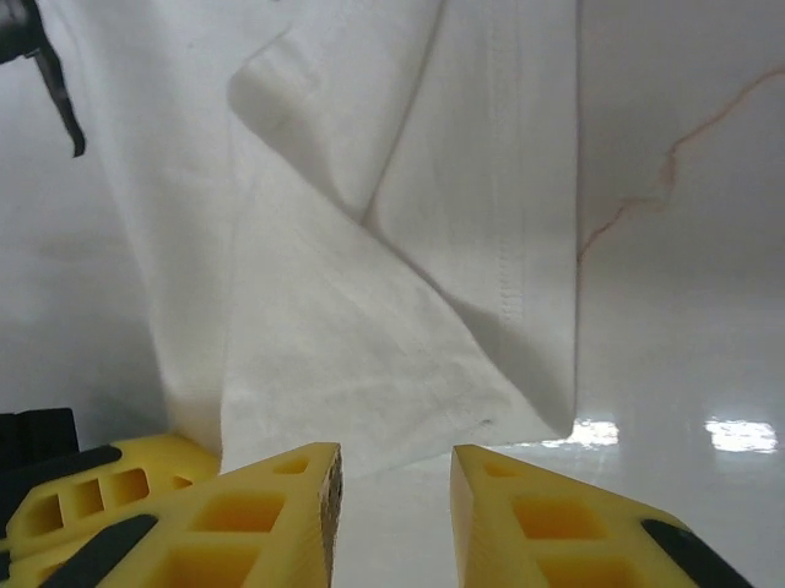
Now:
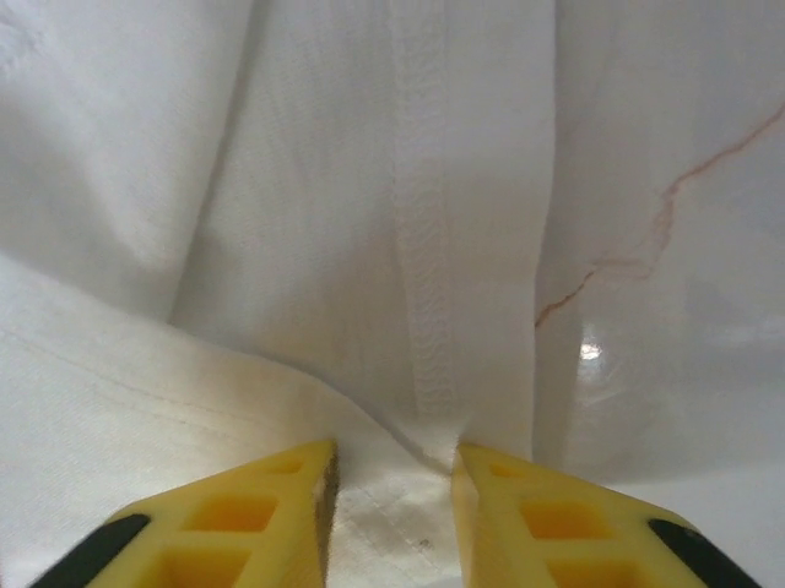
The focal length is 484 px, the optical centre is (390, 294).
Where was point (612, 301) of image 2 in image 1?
[638, 228]
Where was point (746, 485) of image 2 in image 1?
[766, 387]
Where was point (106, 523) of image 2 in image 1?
on the gripper
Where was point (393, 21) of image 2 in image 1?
[495, 63]
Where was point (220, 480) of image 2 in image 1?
on the gripper
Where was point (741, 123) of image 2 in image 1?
[714, 104]
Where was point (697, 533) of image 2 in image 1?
on the gripper
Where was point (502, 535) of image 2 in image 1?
on the gripper
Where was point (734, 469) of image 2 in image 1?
[753, 371]
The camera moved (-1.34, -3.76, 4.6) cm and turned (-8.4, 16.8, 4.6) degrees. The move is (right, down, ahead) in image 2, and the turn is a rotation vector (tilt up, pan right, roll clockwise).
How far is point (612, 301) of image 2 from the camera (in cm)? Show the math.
Same point in image 1: (638, 228)
Lens distortion: small
Corrected for the turn = (638, 228) rotated by (8.4, -16.8, -4.6) degrees = (475, 150)
Shift in y = 150 - 301 = -151 px
Pixels from centre = 150 - 294 = -144 px
Depth = (focal length × move down - pixels from centre × move ahead) / shift = (484 × (-3.76) - (-144) × 4.6) / (-151) = (-1819.84 - (-662.4)) / (-151) = -1157.44 / (-151) = 7.7 cm
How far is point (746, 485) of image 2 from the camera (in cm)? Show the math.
Same point in image 1: (766, 387)
Lens distortion: small
Corrected for the turn = (766, 387) rotated by (8.4, -16.8, -4.6) degrees = (576, 286)
Shift in y = 286 - 485 = -199 px
Pixels from centre = 286 - 294 = -8 px
Depth = (focal length × move down - pixels from centre × move ahead) / shift = (484 × (-3.76) - (-8) × 4.6) / (-199) = (-1819.84 - (-36.8)) / (-199) = -1783.04 / (-199) = 9.0 cm
